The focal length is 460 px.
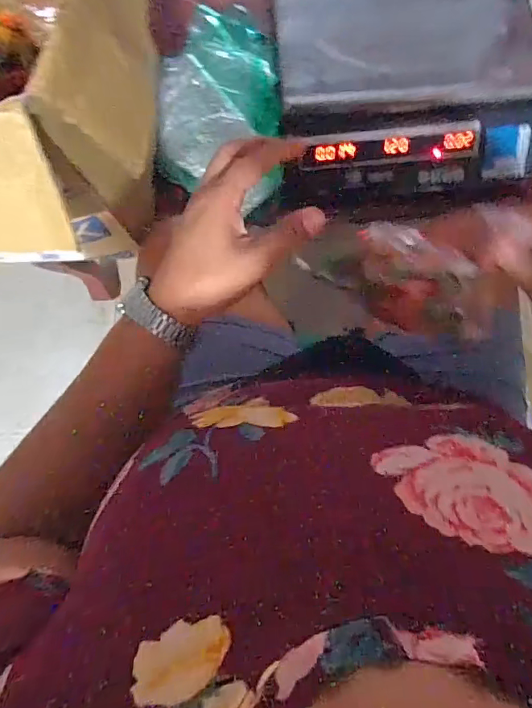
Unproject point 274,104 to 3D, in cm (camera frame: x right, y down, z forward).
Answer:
(1.3, -34.5, 60.0)

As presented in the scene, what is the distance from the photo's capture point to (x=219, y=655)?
16.8 cm

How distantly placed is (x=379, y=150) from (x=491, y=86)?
0.155 meters

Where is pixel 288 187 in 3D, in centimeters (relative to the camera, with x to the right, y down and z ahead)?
(3.0, -21.8, 57.9)

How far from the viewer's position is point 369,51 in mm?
563

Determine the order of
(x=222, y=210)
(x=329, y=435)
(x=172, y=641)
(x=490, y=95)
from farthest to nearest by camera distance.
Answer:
(x=490, y=95) → (x=222, y=210) → (x=329, y=435) → (x=172, y=641)

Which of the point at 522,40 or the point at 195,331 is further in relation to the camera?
the point at 522,40

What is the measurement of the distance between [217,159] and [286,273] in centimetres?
10.0

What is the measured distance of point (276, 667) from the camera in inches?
6.40

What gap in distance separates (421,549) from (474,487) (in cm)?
4.5

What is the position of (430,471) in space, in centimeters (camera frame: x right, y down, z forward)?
(8.1, 5.6, 22.8)

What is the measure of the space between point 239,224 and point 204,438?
0.137m

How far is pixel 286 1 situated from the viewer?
1.821 feet

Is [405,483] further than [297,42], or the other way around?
[297,42]

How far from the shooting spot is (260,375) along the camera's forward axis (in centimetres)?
35.8

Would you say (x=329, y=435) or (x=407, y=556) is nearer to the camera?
(x=407, y=556)

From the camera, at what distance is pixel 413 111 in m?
0.541

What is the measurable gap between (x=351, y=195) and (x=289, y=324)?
0.309 meters

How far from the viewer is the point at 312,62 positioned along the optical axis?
1.826 ft

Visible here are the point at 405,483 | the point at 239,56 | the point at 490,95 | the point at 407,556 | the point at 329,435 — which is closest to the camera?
the point at 407,556

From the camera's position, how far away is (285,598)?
0.182 meters

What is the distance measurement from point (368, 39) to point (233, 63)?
0.187 m

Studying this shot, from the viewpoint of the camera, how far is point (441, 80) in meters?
0.542
